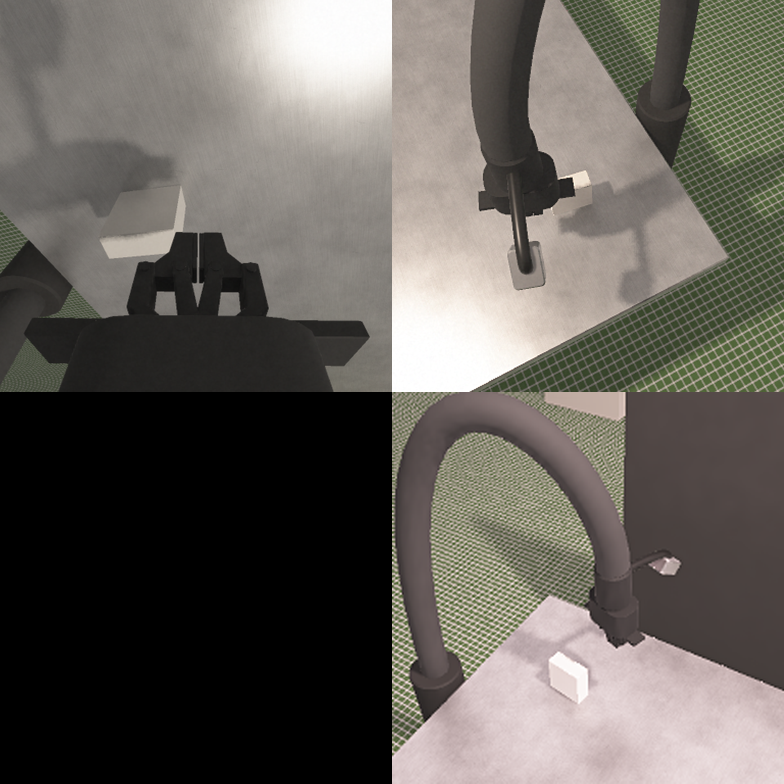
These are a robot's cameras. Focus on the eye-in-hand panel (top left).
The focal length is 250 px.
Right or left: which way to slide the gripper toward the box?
Left.
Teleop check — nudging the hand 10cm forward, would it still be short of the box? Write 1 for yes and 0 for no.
0
